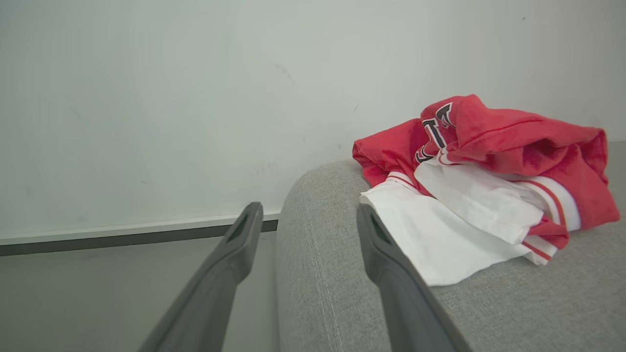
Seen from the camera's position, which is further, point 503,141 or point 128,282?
point 128,282

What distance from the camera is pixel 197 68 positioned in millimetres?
460

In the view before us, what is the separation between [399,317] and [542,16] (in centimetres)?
77.5

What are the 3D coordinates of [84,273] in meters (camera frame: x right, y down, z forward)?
(-0.573, 0.195, 0.578)

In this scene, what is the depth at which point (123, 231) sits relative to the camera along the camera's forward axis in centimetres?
62.5

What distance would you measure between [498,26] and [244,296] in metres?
0.82

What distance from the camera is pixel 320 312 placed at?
19.1cm

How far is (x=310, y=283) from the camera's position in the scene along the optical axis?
21.6 centimetres

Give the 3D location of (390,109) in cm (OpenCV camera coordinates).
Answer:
(18.7, -20.6, 56.3)

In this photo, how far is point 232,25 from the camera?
43.0 cm

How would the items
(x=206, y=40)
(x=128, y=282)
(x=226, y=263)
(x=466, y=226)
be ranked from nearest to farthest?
(x=226, y=263) < (x=466, y=226) < (x=206, y=40) < (x=128, y=282)

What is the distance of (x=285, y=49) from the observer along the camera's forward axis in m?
0.47

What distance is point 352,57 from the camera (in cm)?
49.0

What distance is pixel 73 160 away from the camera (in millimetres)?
514

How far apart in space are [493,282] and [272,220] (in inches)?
22.44

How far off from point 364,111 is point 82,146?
2.077 feet

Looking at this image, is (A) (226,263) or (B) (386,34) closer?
(A) (226,263)

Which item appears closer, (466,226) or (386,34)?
(466,226)

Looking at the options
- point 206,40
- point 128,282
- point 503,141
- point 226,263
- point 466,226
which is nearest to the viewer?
point 226,263

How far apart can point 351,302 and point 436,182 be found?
0.14 metres

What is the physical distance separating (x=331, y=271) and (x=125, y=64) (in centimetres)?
53.6

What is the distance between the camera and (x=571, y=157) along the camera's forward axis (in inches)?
6.69

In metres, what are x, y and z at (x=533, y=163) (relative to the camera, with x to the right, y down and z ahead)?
(0.167, -0.024, 0.173)
